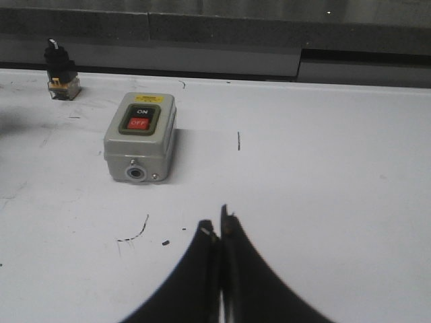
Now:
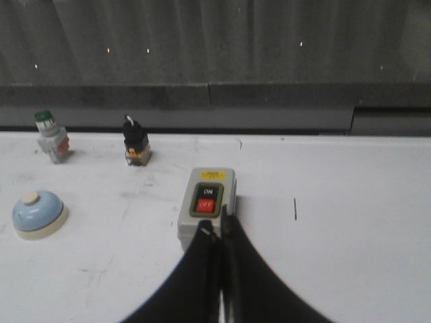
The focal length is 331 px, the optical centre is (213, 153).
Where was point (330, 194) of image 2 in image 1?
[275, 130]
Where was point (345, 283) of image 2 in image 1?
[287, 204]
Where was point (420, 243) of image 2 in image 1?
[361, 170]
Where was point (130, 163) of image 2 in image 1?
[54, 97]
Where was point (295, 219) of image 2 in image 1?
[239, 150]
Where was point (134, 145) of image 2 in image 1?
[59, 74]
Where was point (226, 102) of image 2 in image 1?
[169, 36]
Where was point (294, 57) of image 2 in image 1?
out of view
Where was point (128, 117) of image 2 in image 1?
[51, 40]
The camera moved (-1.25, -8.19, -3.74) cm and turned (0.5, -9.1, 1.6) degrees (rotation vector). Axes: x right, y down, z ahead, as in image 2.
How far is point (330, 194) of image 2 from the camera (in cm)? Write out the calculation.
In image 1: (275, 130)
Lens distortion: small
Without the rotation = (275, 130) rotated by (-0.5, 9.1, -1.6) degrees = (331, 129)
Parallax in y = 129 - 194 = -65 px
Pixels from centre = 129 - 153 = -24 px
Depth = (focal length * move down - pixels from centre * move ahead) / parallax = (331 * (-8.19) - (-24) * (-3.74)) / (-65) = (-2710.89 - 89.76) / (-65) = -2800.65 / (-65) = 43.1 cm
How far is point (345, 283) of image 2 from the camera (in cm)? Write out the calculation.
In image 1: (287, 204)
Lens distortion: small
Without the rotation = (287, 204) rotated by (-0.5, 9.1, -1.6) degrees = (346, 207)
Parallax in y = 207 - 283 = -76 px
Pixels from centre = 207 - 153 = 54 px
Depth = (focal length * move down - pixels from centre * move ahead) / parallax = (331 * (-8.19) - 54 * (-3.74)) / (-76) = (-2710.89 - (-201.96)) / (-76) = -2508.93 / (-76) = 33.0 cm
